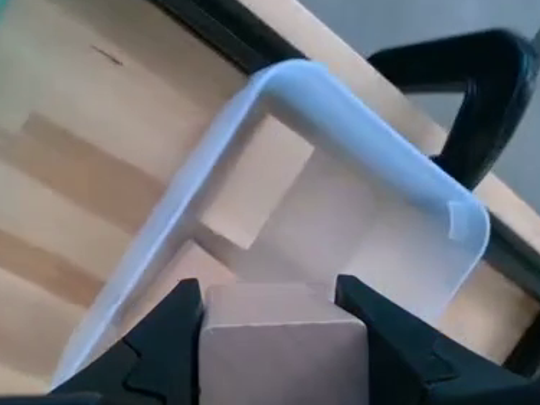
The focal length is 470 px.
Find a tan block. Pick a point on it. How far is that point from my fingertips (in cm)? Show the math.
Where the fingertips would meet: pixel (268, 298), depth ≈ 10.9 cm
Tan block: pixel (278, 371), depth ≈ 7.7 cm
Forward = object depth − fingertip depth = 7.7 − 10.9 = -3.2 cm
Right of the fingertips ≈ -0.1 cm
Down from the fingertips ≈ 0.7 cm
Straight-line distance = √(forward² + right² + down²) = √((-3.2)² + (-0.1)² + 0.7²) = 3.3 cm
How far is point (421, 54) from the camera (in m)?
0.288
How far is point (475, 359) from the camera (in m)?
0.067
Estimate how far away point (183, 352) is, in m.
0.072
